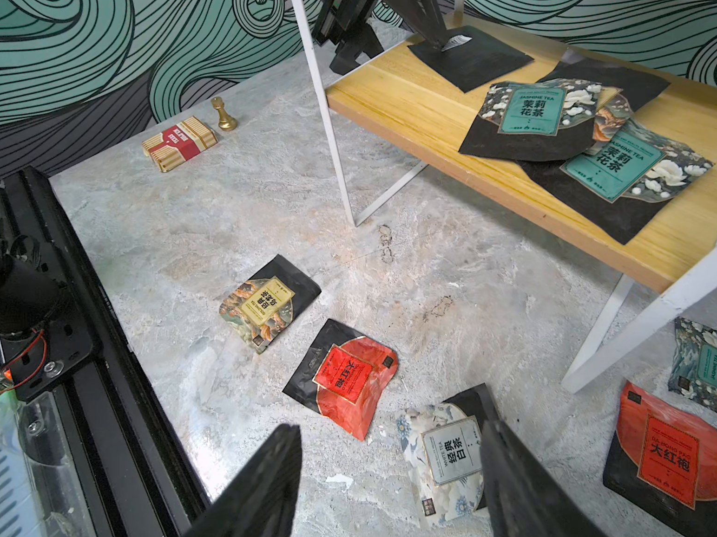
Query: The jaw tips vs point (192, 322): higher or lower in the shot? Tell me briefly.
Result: In the shot, the jaw tips appear lower than point (192, 322).
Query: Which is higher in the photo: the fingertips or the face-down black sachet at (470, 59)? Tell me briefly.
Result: The face-down black sachet at (470, 59) is higher in the photo.
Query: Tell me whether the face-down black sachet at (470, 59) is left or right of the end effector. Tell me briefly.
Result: It's right for the face-down black sachet at (470, 59).
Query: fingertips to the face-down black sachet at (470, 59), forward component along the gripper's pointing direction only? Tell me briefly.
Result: Estimated 10.1 inches.
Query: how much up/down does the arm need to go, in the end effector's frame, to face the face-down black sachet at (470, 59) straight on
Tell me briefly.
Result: About 4.4 inches up.
